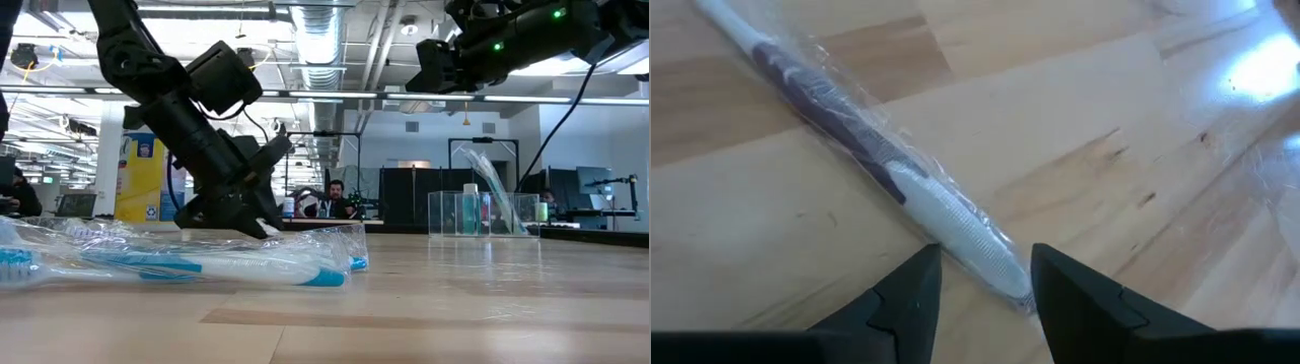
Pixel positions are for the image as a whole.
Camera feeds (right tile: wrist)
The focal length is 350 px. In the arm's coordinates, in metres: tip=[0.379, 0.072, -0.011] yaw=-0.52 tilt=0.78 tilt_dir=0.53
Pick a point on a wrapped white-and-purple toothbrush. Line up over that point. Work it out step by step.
Wrapped white-and-purple toothbrush: at (864, 145)
Where the gripper would land: (989, 257)
Gap right in the image ≈ -0.041 m
Gap up in the image ≈ 0.029 m
Image right, in the arm's axes = (cos(yaw), sin(yaw)) = (cos(-0.52), sin(-0.52)) = (0.868, -0.497)
Image up, in the arm's axes = (-sin(yaw), cos(yaw)) = (0.497, 0.868)
Move = gap right · image right + gap up · image up = -0.041 · (0.868, -0.497) + 0.029 · (0.497, 0.868) = (-0.021, 0.046) m
Goal = tip + move = (0.379, 0.072) + (-0.021, 0.046) = (0.358, 0.118) m
Length of the move = √((-0.021)² + 0.046²) = 0.051 m
Lined up before moving (within 0.02 m)? 0.051 ≥ 0.02, so no
